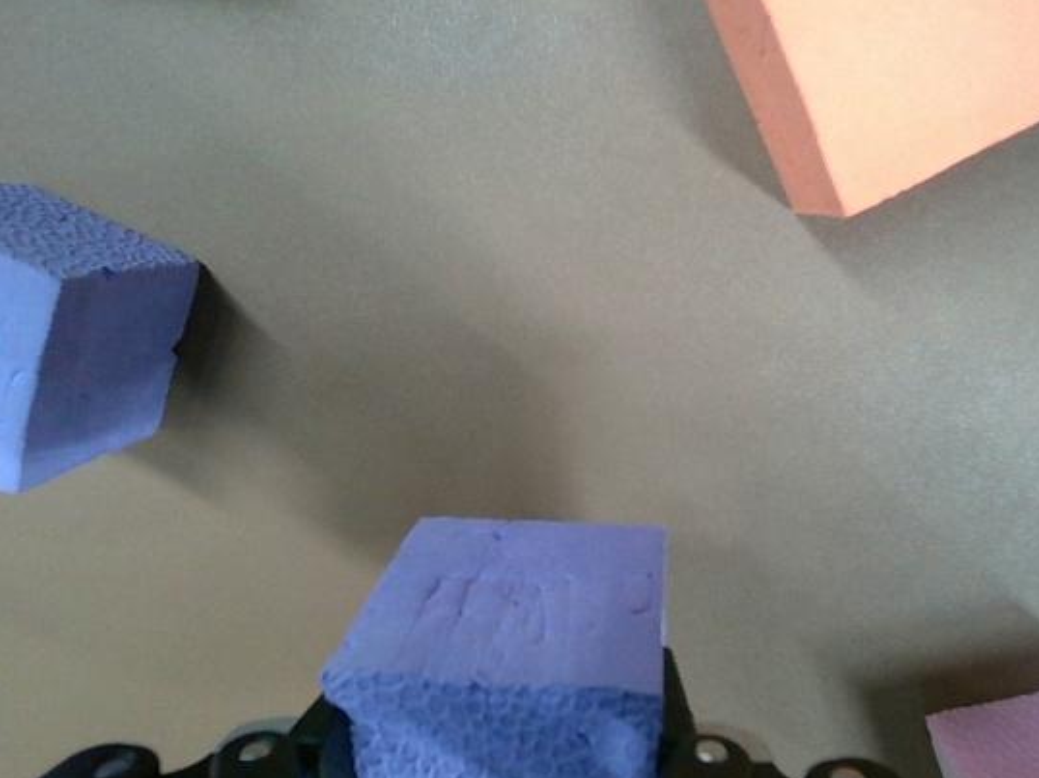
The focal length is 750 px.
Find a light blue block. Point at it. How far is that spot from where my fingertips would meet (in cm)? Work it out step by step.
Where the fingertips would meet: pixel (513, 708), depth ≈ 16.4 cm
Light blue block: pixel (45, 331), depth ≈ 17.2 cm
Ahead = object depth − fingertip depth = 17.2 − 16.4 = 0.8 cm
Right of the fingertips ≈ -10.9 cm
Down from the fingertips ≈ -8.4 cm
Total distance = √(ahead² + right² + down²) = √(0.8² + (-10.9)² + (-8.4)²) = 13.8 cm
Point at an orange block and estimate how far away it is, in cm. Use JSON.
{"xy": [939, 62], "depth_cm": 13.6}
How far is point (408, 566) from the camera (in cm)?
16.2
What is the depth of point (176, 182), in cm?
21.7
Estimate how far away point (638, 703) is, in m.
0.120
